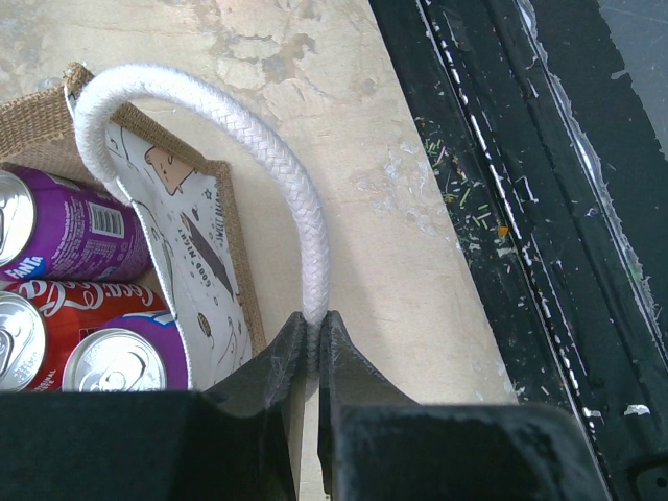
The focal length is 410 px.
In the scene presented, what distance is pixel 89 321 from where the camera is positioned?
0.221 metres

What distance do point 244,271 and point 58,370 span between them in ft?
0.428

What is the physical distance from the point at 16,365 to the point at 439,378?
250 mm

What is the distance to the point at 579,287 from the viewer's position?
0.278 m

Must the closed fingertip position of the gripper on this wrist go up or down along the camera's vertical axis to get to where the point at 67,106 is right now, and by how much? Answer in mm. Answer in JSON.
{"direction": "up", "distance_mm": 90}

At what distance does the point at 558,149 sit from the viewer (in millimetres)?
287

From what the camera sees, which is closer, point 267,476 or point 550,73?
point 267,476

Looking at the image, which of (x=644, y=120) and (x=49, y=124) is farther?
(x=644, y=120)

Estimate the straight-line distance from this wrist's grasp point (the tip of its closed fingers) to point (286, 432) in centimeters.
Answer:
6.3

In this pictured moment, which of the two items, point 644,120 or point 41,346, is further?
point 644,120

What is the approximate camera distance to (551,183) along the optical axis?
0.286m

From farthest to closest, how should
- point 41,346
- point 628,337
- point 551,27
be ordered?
point 551,27 → point 628,337 → point 41,346

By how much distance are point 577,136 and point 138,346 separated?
308 mm

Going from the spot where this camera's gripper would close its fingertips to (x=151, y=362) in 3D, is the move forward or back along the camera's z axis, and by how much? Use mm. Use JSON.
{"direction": "forward", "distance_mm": 45}

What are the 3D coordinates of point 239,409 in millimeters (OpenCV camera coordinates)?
(-16, 25, 65)

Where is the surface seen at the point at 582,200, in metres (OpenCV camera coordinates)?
(0.171, -0.037, 0.282)

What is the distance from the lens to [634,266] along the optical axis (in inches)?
10.68

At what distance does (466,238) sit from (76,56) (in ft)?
1.183

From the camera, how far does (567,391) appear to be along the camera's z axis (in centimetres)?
28.8

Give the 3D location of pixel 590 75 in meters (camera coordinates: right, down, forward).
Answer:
(0.179, -0.127, 0.286)

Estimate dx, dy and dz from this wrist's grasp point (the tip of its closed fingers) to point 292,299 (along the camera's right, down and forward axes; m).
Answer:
(-0.027, 0.009, 0.156)

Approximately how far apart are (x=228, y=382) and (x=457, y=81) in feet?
0.951

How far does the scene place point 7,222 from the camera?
20.9cm

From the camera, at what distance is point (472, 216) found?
0.312m

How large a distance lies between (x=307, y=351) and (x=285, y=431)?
4.7cm

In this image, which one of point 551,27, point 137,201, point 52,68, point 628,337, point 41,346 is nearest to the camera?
point 137,201

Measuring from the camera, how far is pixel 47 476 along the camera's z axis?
0.029 metres
